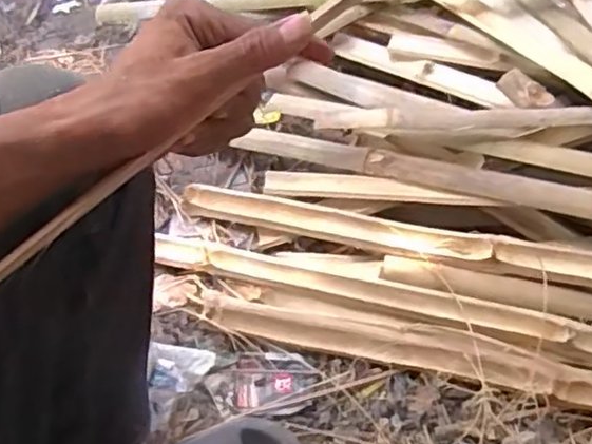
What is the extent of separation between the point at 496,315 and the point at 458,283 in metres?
0.057

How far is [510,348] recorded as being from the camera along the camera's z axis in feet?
2.451

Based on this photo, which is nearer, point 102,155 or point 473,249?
point 102,155

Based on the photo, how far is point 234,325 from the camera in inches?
32.10

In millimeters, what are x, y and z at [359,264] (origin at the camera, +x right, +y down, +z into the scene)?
(76, 52, 831)

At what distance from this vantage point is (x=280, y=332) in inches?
31.74

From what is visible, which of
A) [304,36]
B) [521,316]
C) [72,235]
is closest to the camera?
[304,36]

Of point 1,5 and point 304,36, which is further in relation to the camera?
point 1,5

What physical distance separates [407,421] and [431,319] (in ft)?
0.379

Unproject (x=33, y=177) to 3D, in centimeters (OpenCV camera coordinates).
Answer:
(-14.4, -2.4, 37.5)

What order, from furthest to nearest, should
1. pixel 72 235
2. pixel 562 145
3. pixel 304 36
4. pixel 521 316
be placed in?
1. pixel 562 145
2. pixel 521 316
3. pixel 72 235
4. pixel 304 36

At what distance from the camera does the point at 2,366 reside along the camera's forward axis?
43.7cm

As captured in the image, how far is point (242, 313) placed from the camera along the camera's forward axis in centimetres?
81.4

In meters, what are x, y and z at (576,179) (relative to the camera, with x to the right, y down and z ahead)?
(0.320, -0.047, 0.789)

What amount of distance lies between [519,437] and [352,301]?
0.229 metres

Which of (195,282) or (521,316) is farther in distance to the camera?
(195,282)

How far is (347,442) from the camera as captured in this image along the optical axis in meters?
0.756

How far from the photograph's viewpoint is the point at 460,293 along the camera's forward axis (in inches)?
30.92

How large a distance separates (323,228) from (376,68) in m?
0.265

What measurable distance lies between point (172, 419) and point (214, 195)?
0.960ft

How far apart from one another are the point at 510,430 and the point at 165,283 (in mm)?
441

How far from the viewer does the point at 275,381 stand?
0.789 m

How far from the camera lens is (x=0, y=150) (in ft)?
1.186
